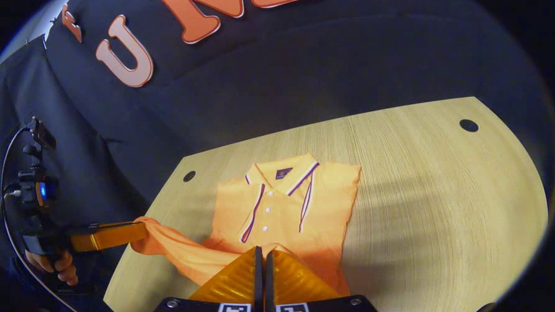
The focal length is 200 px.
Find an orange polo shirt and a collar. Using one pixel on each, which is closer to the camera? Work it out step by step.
Orange polo shirt: pixel (281, 206), depth ≈ 35.7 cm
Collar: pixel (304, 163), depth ≈ 42.2 cm
Depths: 35.7 < 42.2
Answer: orange polo shirt
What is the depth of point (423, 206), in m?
0.224
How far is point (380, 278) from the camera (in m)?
0.184
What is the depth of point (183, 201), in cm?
52.9
